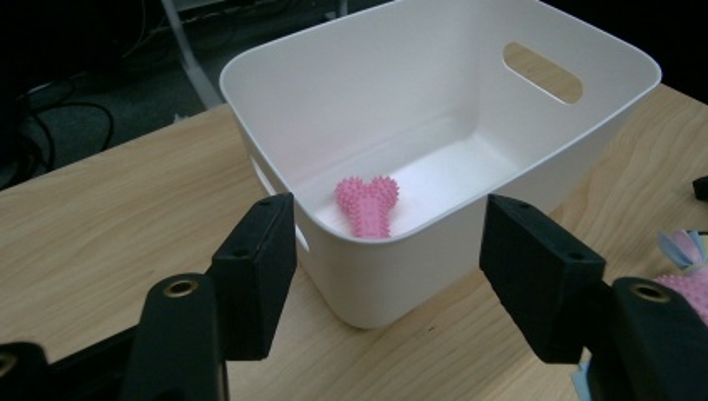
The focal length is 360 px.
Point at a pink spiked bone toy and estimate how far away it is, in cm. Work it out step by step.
Location: (368, 201)
Endpoints: (341, 208), (391, 208)
Span in the image = 391 − 341 = 50 px
Real span ≈ 4.5 cm
Depth = focal length × real span ÷ span in the image = 360 × 4.5 ÷ 50 = 32.4 cm
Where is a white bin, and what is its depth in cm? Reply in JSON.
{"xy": [384, 94], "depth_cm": 35.2}
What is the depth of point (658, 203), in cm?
35.4
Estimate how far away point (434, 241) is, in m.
0.180
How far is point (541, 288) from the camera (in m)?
0.076
